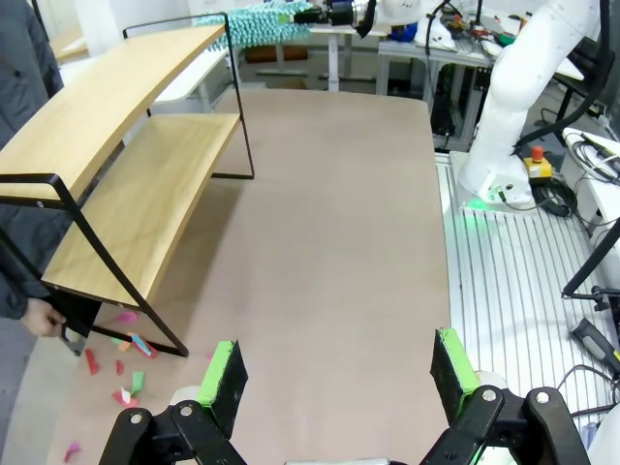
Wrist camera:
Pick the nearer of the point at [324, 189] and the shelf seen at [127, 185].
The shelf seen at [127, 185] is closest.

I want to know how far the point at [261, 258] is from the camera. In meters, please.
Estimated at 0.608 meters.

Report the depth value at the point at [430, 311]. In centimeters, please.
It's 53.4 centimeters away.

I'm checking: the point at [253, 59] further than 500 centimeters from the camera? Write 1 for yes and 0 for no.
0

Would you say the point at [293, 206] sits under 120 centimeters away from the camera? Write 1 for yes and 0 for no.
1

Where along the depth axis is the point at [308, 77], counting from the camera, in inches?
Roughly 117.4 inches.

